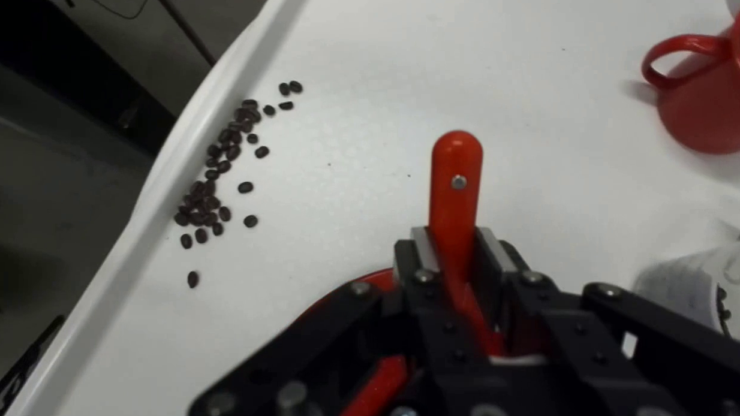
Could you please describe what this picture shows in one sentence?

A black gripper holds a red handle above a white surface, with scattered dark beans on the left and a red mug on the right.

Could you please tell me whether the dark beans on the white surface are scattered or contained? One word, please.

Scattered

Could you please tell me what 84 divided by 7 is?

84 divided by 7 is 12.

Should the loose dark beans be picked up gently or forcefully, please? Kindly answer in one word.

Gently

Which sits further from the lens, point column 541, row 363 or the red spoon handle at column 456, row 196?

the red spoon handle at column 456, row 196

